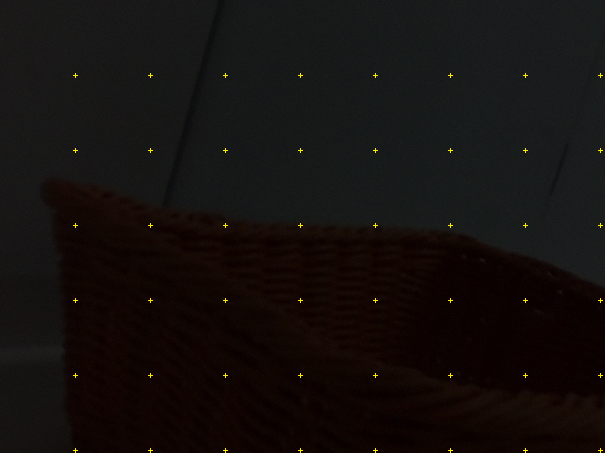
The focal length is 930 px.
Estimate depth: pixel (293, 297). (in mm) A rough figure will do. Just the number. 487
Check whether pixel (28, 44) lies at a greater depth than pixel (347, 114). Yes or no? No
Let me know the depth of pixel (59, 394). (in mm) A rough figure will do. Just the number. 459
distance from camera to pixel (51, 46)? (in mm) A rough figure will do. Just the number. 439
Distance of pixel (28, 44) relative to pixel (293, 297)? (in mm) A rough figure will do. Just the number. 183
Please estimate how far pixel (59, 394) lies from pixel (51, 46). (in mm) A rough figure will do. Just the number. 170
